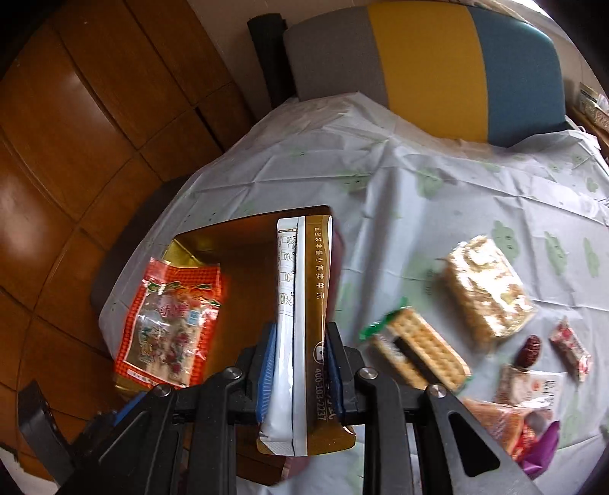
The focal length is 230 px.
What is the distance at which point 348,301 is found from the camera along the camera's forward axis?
0.235 m

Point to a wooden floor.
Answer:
[75,152]

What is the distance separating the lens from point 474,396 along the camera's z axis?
0.137 meters

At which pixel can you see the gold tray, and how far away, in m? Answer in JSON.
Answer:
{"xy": [243, 236], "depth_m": 0.323}

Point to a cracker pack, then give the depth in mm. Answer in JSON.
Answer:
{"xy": [422, 354], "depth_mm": 163}

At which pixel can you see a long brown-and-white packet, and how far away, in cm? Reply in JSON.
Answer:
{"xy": [302, 305], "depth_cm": 11.5}

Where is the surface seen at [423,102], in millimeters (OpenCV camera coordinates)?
(427, -563, 574)

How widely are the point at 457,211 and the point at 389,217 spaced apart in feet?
0.321

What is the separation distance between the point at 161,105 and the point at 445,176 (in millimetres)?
1107

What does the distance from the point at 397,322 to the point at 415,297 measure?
41mm

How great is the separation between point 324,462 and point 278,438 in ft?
0.408

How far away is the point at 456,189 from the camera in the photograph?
25.7 centimetres

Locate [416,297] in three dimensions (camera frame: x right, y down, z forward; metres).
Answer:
(0.115, 0.032, 0.208)

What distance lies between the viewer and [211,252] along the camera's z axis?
0.361 meters

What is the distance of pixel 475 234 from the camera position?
219 mm

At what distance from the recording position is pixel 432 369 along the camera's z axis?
15.3 centimetres

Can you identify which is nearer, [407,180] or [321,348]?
[321,348]

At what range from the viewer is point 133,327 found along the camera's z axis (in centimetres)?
25.6

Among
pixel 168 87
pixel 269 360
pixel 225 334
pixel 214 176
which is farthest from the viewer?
pixel 168 87

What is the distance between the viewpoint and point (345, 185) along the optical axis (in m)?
0.335

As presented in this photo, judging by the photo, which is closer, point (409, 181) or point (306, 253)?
point (306, 253)

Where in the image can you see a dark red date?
(529,350)
